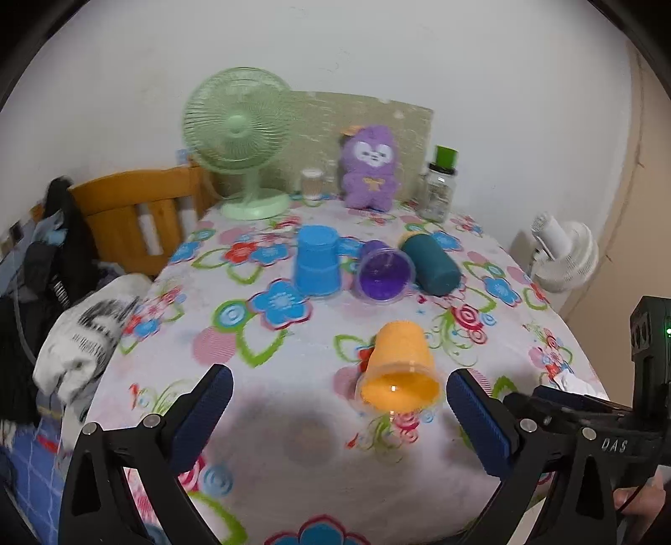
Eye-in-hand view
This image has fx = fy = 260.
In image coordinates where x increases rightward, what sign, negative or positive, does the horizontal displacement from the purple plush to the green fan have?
negative
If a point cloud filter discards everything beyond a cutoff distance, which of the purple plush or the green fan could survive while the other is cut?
the green fan
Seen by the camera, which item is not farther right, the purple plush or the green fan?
the green fan
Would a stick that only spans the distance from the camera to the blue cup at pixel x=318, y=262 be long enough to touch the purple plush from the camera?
no
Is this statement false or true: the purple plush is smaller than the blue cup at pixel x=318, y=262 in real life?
false
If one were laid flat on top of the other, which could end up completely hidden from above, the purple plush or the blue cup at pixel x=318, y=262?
the blue cup
